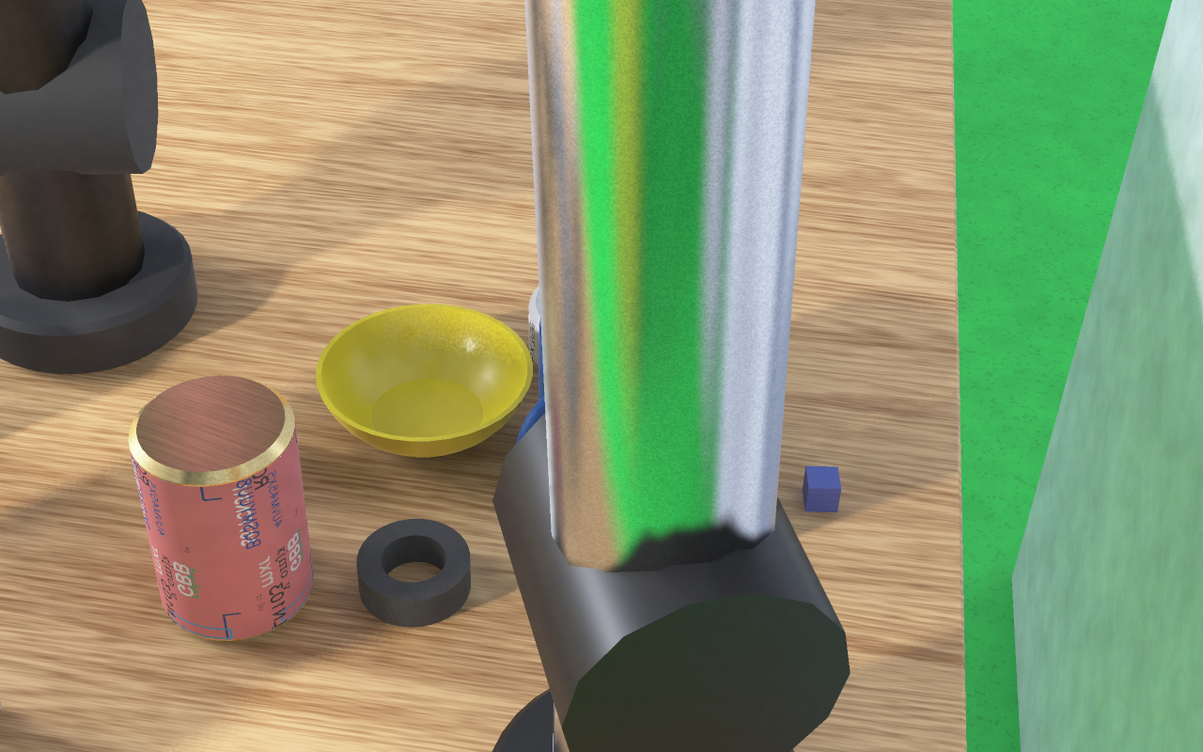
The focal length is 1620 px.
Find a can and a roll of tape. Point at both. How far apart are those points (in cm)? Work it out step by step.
Can: pixel (224, 506), depth: about 71.4 cm
Roll of tape: pixel (415, 596), depth: about 77.5 cm
Gap in the image plane: about 9.1 cm
Depth gap = 77.5 - 71.4 = 6.1 cm
Total distance = sqrt(gap in the image plane^2 + depth gap^2) = sqrt(9.1^2 + 6.1^2) = 11.0 cm
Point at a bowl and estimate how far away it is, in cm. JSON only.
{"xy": [424, 378], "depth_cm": 92.3}
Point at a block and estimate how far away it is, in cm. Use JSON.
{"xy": [821, 489], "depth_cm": 84.4}
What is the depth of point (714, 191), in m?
0.440
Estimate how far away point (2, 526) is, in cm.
82.8
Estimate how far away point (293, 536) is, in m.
0.756
